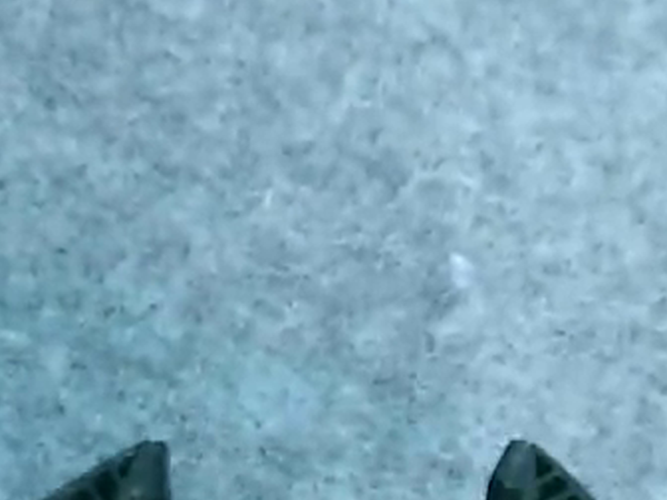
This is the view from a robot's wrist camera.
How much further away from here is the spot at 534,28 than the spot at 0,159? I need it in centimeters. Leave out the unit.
2.0
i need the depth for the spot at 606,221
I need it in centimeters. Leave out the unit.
14.6
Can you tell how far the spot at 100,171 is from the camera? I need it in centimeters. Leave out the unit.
13.0
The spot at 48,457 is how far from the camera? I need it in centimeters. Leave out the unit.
12.4
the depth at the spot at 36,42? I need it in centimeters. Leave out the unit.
13.1
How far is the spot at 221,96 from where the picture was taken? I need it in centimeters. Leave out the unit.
13.5
